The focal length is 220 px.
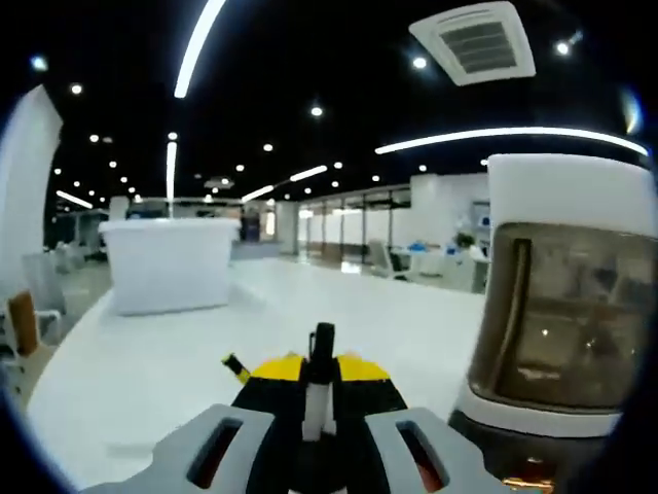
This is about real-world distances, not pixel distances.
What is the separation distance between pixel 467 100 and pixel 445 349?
3112 mm

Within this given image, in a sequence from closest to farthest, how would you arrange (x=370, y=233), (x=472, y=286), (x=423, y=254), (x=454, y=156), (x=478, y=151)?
(x=472, y=286)
(x=423, y=254)
(x=478, y=151)
(x=454, y=156)
(x=370, y=233)

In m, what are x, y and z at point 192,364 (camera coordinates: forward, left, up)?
(0.269, 0.209, -0.176)

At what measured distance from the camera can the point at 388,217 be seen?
536.8 centimetres

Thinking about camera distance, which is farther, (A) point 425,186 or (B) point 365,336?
(A) point 425,186

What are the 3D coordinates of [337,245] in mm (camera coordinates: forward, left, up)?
(5753, -365, 238)

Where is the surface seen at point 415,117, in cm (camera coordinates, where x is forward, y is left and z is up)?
(258.3, -137.7, 204.6)

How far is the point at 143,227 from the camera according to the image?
384 millimetres

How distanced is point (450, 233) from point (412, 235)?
3.215 ft

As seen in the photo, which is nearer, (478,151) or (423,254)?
(423,254)

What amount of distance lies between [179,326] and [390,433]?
501mm

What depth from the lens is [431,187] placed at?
4.775 metres

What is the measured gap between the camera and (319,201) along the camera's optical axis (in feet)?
19.164

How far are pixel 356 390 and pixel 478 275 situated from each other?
8.846ft

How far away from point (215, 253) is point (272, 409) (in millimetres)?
541

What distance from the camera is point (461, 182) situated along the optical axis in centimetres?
431.8

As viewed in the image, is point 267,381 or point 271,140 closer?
point 267,381

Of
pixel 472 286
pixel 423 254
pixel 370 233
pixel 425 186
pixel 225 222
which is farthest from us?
pixel 370 233

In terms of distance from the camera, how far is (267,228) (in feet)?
18.817

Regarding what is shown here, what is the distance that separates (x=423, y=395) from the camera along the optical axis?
21.6cm

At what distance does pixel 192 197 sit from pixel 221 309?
6106mm

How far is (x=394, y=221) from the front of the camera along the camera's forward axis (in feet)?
17.446

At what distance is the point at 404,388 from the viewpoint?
9.37 inches
